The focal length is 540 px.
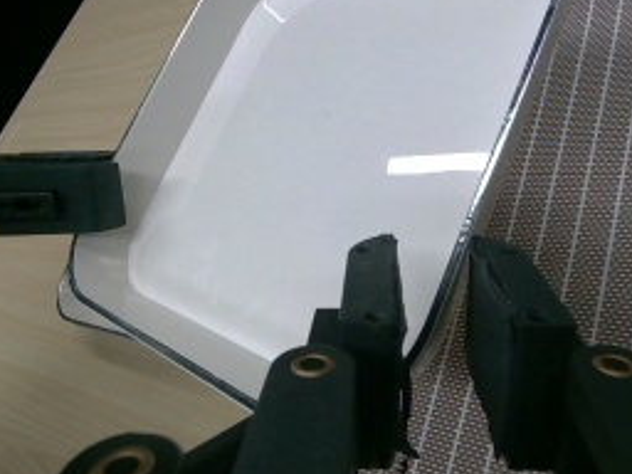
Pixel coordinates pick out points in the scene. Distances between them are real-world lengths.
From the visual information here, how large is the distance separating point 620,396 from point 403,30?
0.491 ft

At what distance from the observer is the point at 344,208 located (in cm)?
16.2

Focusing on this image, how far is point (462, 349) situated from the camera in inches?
7.66

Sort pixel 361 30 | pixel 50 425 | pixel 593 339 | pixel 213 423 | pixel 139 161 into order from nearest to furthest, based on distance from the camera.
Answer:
pixel 593 339, pixel 361 30, pixel 139 161, pixel 213 423, pixel 50 425

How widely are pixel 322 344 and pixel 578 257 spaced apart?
146 mm

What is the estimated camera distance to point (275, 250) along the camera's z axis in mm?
172

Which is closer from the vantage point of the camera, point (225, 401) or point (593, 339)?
point (593, 339)

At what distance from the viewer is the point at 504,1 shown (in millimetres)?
160

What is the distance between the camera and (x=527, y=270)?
8.2 centimetres

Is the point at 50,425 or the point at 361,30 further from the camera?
the point at 50,425

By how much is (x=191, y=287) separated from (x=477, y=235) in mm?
118

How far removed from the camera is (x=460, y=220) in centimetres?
12.7

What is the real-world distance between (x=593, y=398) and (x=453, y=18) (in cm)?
14.3

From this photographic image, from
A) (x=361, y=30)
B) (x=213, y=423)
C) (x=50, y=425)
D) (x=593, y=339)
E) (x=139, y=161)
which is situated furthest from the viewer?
(x=50, y=425)

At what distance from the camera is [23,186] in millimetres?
187

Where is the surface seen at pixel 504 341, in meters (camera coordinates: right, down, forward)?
(0.026, 0.015, 0.072)

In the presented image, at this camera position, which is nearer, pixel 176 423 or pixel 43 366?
pixel 176 423

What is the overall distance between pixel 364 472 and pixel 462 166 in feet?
0.40

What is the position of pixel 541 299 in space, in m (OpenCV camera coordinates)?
(0.032, 0.009, 0.073)

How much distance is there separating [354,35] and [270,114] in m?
0.04

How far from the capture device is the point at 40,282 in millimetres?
401

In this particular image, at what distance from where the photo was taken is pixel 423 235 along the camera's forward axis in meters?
0.13

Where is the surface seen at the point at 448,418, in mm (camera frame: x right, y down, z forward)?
(47, 65, 186)
